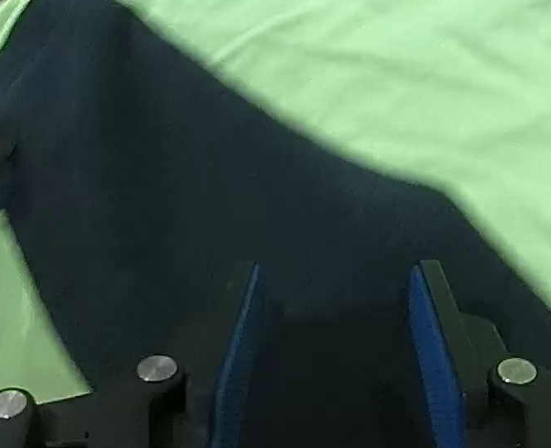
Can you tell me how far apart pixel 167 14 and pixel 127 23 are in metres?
0.038

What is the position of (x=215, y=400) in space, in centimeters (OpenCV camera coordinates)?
(-1.1, 3.0, 8.2)

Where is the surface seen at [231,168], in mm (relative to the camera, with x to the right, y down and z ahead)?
(-19, -23, 211)

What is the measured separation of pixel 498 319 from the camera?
0.151 meters

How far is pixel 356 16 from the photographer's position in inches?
8.25

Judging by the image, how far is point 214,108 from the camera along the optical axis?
0.726 feet

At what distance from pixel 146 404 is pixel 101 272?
16.0cm

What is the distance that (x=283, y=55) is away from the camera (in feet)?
0.739

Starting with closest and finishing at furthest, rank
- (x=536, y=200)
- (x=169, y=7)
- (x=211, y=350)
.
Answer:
(x=211, y=350), (x=536, y=200), (x=169, y=7)

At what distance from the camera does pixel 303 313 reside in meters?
0.183

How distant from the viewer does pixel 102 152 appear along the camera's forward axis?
0.762ft

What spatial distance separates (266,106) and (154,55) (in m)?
0.068

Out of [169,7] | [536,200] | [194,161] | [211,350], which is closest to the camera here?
[211,350]

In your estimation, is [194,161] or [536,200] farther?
[194,161]

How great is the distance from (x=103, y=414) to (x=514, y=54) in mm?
180

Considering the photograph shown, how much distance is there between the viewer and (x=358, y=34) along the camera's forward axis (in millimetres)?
207

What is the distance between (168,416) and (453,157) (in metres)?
0.139

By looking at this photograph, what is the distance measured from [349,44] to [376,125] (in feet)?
0.139

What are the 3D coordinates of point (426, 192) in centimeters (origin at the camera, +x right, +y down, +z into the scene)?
(5.4, -1.1, 17.6)

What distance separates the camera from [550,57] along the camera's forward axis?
0.535 ft

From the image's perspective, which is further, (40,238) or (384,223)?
(40,238)

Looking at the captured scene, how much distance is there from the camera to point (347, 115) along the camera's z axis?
20.2 cm

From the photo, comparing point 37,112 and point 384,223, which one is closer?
point 384,223
